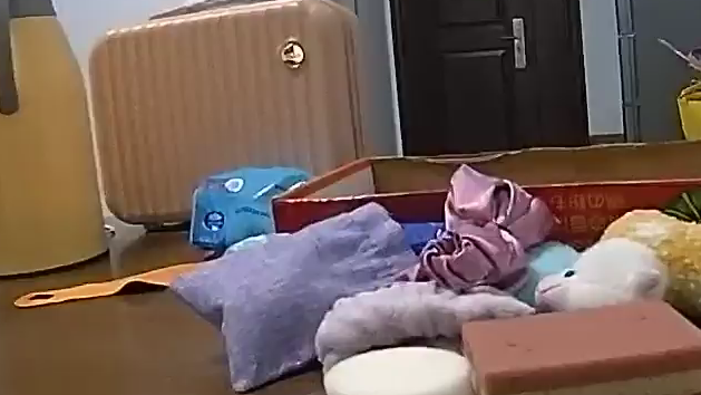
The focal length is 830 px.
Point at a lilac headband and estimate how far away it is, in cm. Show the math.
Position in the image: (402, 318)
Edges: (317, 335), (512, 294)
Apparent span = √((512 - 317)² + (335 - 294)²) = 199 px
Real span ≈ 9.7 cm
Distance = focal length · real span / apparent span = 830 · 9.7 / 199 = 40.5 cm
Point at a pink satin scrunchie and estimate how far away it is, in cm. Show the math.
Position in the image: (486, 229)
Edges: (443, 220), (529, 256)
Apparent span = √((529 - 443)² + (256 - 220)²) = 93 px
Real span ≈ 5.2 cm
Distance = focal length · real span / apparent span = 830 · 5.2 / 93 = 46.4 cm
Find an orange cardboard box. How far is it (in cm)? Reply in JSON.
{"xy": [642, 195], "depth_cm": 50.2}
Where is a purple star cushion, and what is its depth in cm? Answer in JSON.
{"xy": [297, 296], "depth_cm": 44.2}
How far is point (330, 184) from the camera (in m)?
0.665
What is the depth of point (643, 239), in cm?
44.9
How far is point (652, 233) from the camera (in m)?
0.452
